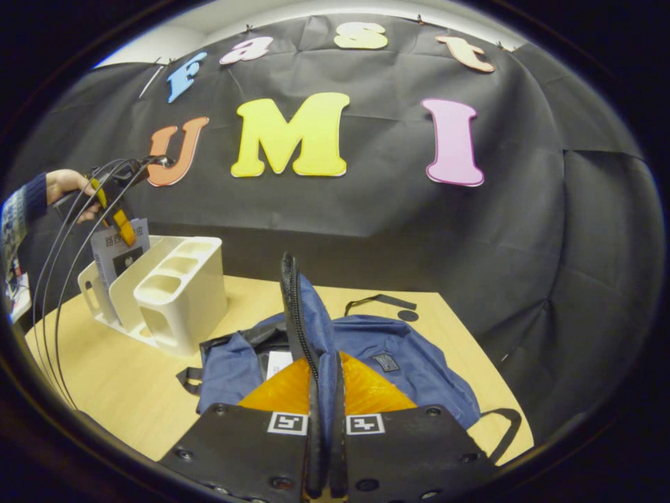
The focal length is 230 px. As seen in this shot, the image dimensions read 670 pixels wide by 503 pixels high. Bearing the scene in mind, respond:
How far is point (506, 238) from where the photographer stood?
0.549 m

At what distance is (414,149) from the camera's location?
0.535 metres

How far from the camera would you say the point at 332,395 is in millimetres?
89

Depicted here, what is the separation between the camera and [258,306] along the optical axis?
21.25 inches

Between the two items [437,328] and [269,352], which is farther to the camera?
[437,328]

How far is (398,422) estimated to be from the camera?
2.26 inches

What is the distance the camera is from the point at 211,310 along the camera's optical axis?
16.04 inches

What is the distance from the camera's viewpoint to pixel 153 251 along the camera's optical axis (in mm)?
421

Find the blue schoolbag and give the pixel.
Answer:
(398, 363)

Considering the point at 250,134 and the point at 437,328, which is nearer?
the point at 437,328

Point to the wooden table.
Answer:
(118, 377)

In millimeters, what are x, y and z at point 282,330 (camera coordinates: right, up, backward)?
(-91, -153, -370)

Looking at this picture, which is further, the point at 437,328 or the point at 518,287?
the point at 518,287

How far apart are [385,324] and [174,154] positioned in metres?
0.927

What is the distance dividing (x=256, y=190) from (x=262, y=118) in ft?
0.913

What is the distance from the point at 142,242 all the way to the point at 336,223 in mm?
548

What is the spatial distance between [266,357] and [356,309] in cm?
30.2

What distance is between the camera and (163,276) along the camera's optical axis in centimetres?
34.3

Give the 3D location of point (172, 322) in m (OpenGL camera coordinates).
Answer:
(-0.263, -0.123, -0.284)
